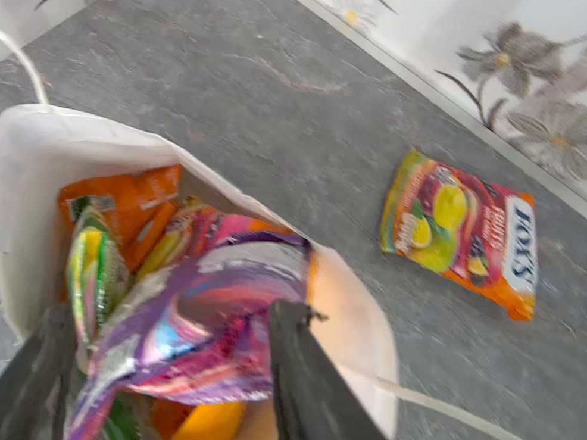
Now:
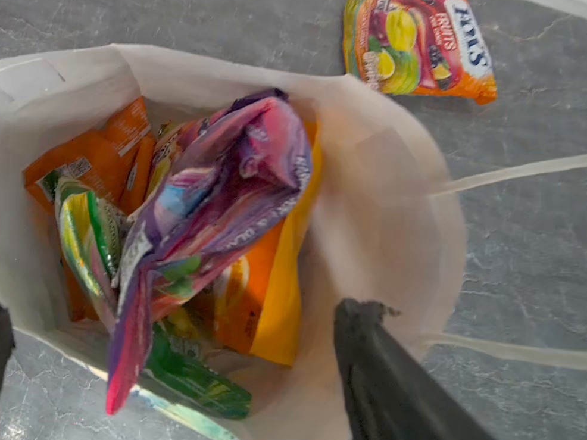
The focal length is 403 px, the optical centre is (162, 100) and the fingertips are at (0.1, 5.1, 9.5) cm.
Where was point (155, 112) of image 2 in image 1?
[186, 183]
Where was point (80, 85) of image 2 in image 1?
[128, 144]
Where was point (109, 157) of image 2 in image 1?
[132, 206]
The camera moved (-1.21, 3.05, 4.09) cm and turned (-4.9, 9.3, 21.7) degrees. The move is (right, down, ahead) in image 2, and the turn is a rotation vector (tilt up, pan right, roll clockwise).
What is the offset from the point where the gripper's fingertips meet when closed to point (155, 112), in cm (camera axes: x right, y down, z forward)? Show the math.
Same point in image 1: (186, 183)
Lens distortion: small, but non-square pixels can throw off triangulation
Estimated depth ~ 36.1 cm
Right of the camera = (x - centre x) * depth / focal length = (155 - 162) * 36.1 / 403 = -0.6 cm
Down from the camera = (y - centre y) * depth / focal length = (112 - 100) * 36.1 / 403 = 1.1 cm
From the fingertips = (right, down, depth) - fingertips = (-0.6, 1.1, 36.1) - (0.1, 5.1, 9.5) = (-0.7, -4.0, 26.6) cm
Would closing now pinch that exact spot? no
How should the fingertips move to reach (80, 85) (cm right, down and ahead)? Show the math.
Same point in image 1: (128, 144)
Lens distortion: small, but non-square pixels can throw off triangulation
Estimated depth ~ 27.5 cm
Right of the camera = (x - centre x) * depth / focal length = (80 - 162) * 27.5 / 403 = -5.6 cm
Down from the camera = (y - centre y) * depth / focal length = (85 - 100) * 27.5 / 403 = -1.0 cm
From the fingertips = (right, down, depth) - fingertips = (-5.6, -1.0, 27.5) - (0.1, 5.1, 9.5) = (-5.7, -6.1, 18.0) cm
Would closing now pinch that exact spot? no
